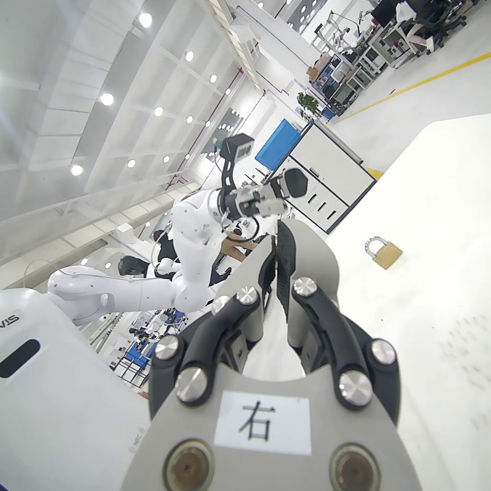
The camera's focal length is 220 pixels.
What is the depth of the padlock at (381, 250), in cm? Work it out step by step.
Physical size: about 4.2 cm
Edges: (374, 260), (389, 241)
Size in the image = sqrt((389 - 374)^2 + (260 - 241)^2) = 24 px
Depth = focal length * physical size / size in the image = 220 * 4.2 / 24 = 38.5 cm
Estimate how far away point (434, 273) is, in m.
0.308
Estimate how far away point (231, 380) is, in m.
0.059
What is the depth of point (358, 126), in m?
4.358
